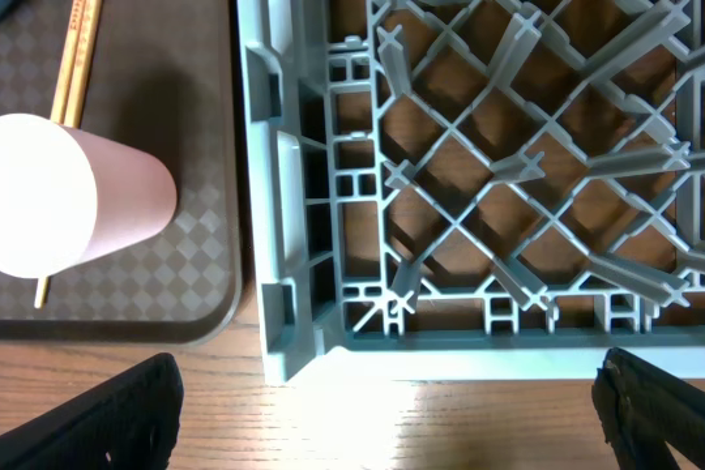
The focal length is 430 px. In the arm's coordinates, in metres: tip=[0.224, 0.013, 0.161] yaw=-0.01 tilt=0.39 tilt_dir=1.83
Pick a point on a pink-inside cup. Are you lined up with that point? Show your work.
Pink-inside cup: at (59, 196)
Where the gripper would land: (408, 287)
Offset right in the picture ≈ -0.159 m
Offset up in the picture ≈ 0.045 m
Picture right, in the arm's axes = (cos(yaw), sin(yaw)) = (cos(-0.01), sin(-0.01)) = (1.000, -0.010)
Picture up, in the arm's axes = (-sin(yaw), cos(yaw)) = (0.010, 1.000)
Move = offset right × picture right + offset up × picture up = -0.159 × (1.000, -0.010) + 0.045 × (0.010, 1.000) = (-0.159, 0.047) m
Goal = tip + move = (0.224, 0.013) + (-0.159, 0.047) = (0.065, 0.060) m
Distance to move = √((-0.159)² + 0.047²) = 0.166 m
Lined up (within 0.02 m)? 0.166 ≥ 0.02, so no
